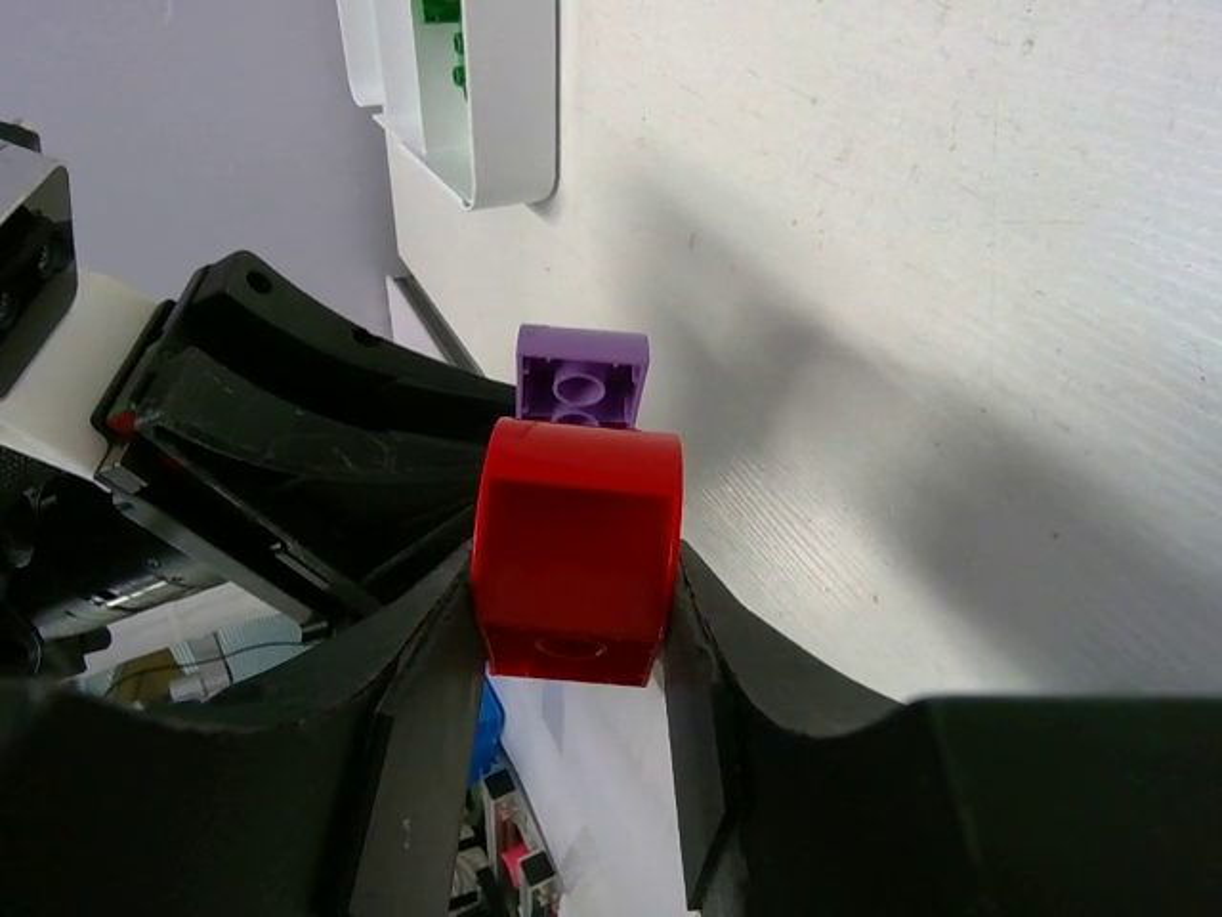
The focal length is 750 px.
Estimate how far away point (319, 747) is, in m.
0.057
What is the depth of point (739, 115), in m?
0.241
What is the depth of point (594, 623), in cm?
11.9
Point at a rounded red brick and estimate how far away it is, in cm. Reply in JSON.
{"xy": [577, 545], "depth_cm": 11.8}
